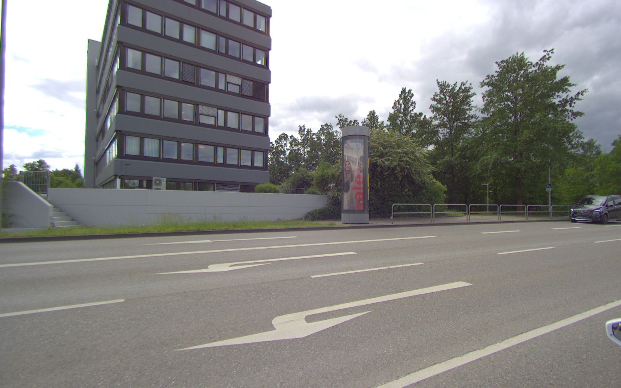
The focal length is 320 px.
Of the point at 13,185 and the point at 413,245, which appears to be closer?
the point at 413,245

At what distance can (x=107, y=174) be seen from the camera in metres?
27.8

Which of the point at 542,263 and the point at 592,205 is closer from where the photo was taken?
the point at 542,263

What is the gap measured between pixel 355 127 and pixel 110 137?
2285 centimetres

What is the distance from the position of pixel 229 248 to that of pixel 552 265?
292 inches

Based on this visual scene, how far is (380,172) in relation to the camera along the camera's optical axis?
20774 mm

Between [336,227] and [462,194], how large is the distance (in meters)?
37.1

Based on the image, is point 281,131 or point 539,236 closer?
point 539,236

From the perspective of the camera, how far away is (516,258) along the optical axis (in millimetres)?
7673

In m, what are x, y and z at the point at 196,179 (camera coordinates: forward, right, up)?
(28.28, -10.35, 1.47)

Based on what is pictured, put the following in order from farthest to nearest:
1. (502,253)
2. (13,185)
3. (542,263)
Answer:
(13,185)
(502,253)
(542,263)

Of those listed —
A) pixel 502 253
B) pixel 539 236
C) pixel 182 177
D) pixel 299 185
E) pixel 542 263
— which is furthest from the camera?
pixel 299 185

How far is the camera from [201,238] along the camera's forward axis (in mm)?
9639

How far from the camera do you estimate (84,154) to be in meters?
45.3

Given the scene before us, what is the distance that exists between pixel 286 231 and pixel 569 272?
8.01 metres

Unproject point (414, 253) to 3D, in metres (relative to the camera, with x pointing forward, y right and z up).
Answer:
(8.01, 2.57, -1.37)

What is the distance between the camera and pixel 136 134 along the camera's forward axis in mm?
25751

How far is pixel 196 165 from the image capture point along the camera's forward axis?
92.5ft

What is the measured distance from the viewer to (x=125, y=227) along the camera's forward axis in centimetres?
1036

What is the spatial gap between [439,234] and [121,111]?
2479 centimetres

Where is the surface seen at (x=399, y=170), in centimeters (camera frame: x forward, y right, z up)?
(2230, 607, 176)

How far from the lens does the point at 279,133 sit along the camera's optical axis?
260 feet

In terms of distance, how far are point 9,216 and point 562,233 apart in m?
23.3
